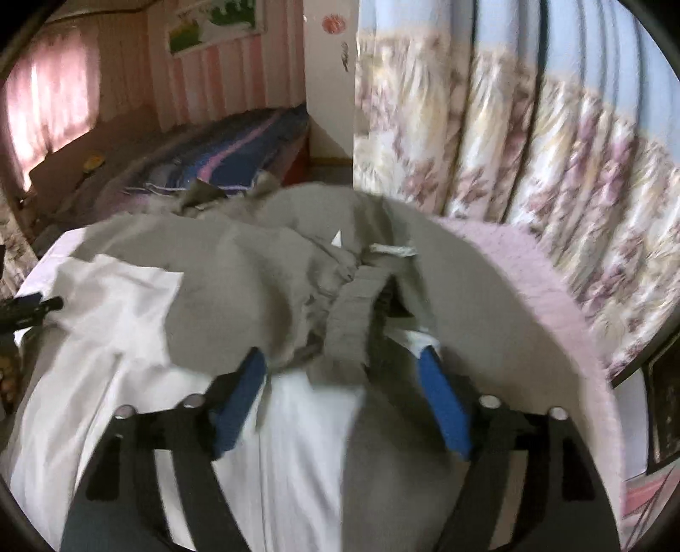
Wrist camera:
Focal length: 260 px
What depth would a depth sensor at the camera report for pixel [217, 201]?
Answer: 34.7 cm.
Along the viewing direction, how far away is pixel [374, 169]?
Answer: 36.6 cm.
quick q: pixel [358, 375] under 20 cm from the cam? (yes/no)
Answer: Yes.
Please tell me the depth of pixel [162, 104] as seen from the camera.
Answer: 218.6 cm.
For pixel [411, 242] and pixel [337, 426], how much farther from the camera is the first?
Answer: 5.8 cm.
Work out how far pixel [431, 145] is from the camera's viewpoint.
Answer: 26.1 cm.
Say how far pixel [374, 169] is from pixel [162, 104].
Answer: 362.4 cm.
